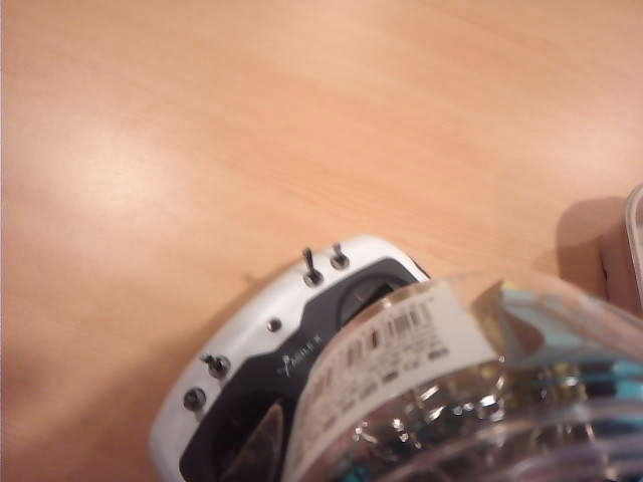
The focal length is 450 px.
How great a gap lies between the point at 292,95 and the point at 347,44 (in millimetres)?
67

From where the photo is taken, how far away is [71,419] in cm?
25.5

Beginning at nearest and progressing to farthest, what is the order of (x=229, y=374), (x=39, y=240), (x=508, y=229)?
(x=229, y=374) < (x=39, y=240) < (x=508, y=229)

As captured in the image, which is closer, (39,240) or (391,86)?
(39,240)

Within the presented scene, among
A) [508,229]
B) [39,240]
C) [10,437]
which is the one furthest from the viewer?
[508,229]

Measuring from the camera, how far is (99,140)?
0.31 metres

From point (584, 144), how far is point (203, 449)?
13.90 inches

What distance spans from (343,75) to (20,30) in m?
0.24

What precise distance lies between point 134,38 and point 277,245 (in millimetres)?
192

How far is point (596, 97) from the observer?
1.267 feet

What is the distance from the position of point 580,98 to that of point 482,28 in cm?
10.1

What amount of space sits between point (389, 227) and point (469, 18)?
21.1cm

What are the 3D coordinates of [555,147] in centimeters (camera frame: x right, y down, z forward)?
(17.8, -7.6, 36.4)

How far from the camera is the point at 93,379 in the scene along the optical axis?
26.3 cm

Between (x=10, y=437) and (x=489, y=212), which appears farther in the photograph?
(x=489, y=212)

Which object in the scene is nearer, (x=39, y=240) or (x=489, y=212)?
(x=39, y=240)

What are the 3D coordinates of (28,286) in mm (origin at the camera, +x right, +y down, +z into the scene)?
(-180, 27, 274)

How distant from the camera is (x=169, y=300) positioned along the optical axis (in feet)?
0.93

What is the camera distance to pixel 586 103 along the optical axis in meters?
0.38

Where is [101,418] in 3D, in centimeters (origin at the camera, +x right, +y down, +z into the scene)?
(-12.8, 9.9, 25.8)

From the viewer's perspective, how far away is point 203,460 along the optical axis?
20.4 cm

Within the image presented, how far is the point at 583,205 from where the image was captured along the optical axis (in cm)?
35.0

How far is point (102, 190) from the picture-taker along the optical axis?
0.30 meters
